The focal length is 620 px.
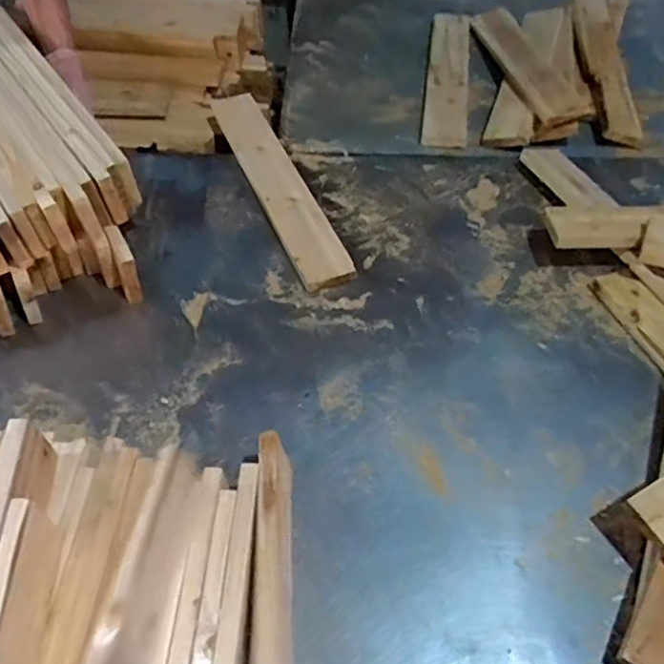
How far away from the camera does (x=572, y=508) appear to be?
720mm

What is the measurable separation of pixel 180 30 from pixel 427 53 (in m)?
0.569

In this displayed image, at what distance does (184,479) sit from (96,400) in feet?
0.917

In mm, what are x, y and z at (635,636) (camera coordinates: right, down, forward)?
(294, 295, 583)

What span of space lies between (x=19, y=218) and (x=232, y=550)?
0.528m

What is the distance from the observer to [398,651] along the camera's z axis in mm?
615

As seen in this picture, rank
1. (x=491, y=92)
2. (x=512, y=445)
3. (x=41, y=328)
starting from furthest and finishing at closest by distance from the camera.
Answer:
(x=491, y=92)
(x=41, y=328)
(x=512, y=445)

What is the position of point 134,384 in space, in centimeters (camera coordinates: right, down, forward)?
(-26.4, 7.2, 83.5)

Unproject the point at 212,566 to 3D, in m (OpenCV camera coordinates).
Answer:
(-0.114, 0.223, 0.584)

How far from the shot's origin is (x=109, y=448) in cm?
68.2

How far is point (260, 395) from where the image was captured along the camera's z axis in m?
0.825

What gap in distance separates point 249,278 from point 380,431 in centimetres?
34.2

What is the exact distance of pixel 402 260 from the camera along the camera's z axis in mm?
999

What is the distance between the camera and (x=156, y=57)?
1.412 meters

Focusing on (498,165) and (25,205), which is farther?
(498,165)

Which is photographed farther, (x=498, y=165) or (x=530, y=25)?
(x=530, y=25)

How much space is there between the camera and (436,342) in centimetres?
87.5

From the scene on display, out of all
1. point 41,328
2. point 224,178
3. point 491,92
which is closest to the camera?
point 41,328

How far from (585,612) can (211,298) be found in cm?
64.7

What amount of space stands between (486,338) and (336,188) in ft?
1.360

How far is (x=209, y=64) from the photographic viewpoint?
4.603 ft

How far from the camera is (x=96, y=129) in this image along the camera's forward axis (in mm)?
928

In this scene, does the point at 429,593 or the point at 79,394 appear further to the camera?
the point at 79,394
